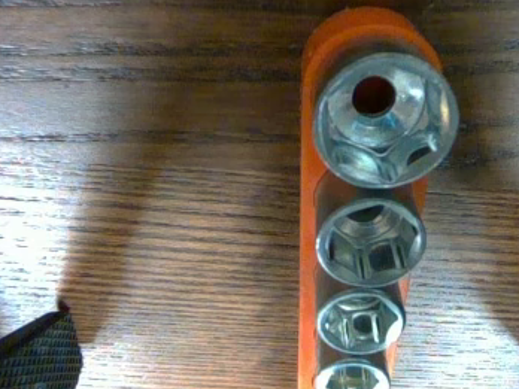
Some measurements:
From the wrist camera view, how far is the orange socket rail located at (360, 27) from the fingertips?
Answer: The orange socket rail located at (360, 27) is 62 mm away.
